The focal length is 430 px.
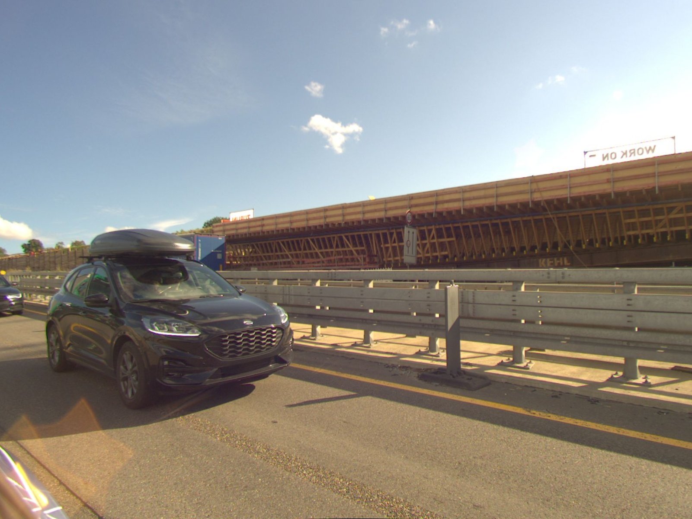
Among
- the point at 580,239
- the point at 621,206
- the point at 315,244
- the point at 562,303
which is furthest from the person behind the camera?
the point at 315,244

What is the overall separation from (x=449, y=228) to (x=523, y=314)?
2301 centimetres

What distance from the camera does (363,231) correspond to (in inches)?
1187

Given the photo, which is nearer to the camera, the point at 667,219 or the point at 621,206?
the point at 621,206

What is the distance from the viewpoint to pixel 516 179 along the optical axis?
21704mm

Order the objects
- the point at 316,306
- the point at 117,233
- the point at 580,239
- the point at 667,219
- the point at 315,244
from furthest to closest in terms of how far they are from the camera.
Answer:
1. the point at 315,244
2. the point at 580,239
3. the point at 667,219
4. the point at 316,306
5. the point at 117,233

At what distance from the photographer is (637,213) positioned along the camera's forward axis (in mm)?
19883

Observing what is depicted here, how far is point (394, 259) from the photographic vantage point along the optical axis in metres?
29.5

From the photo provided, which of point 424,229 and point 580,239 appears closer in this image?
point 580,239

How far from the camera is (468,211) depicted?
24.0 meters

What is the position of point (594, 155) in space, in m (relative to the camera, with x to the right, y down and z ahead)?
(11.38, -4.62, 19.39)

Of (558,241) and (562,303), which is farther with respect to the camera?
(558,241)

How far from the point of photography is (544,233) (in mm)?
25072

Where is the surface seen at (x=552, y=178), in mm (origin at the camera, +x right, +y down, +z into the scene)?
(9982, -3782, 20538)

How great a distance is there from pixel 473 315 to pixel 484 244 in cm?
2032

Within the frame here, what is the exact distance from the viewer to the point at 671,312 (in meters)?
4.55

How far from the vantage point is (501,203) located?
22.1 m

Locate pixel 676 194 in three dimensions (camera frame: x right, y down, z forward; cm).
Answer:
(1507, -288, 1918)

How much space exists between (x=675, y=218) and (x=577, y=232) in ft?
15.1

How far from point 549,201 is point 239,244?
90.8 ft

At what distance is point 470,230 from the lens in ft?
83.4

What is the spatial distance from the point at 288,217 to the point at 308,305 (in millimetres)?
25475

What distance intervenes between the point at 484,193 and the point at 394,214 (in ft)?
18.9
